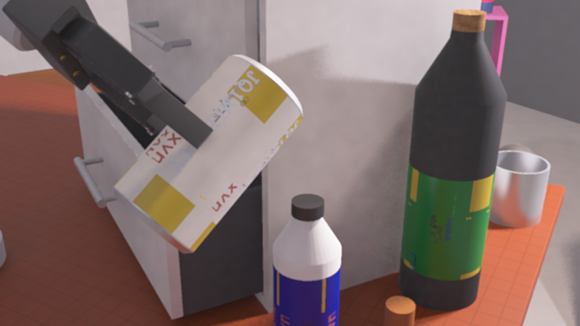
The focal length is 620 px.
| real distance the bottle @ [451, 170] to the cylinder @ [398, 318] (cm) | 15.4 |
| depth reading for the can @ [221, 164] (cm) | 38.0 |
| the bottle @ [451, 170] depth (from camera) (cm) | 60.8 |
| straight-line distance the point at [108, 128] to the can @ [221, 164] (cm) | 40.1 |
| the point at [295, 158] to the point at [421, 246] straight line (cm) | 16.8 |
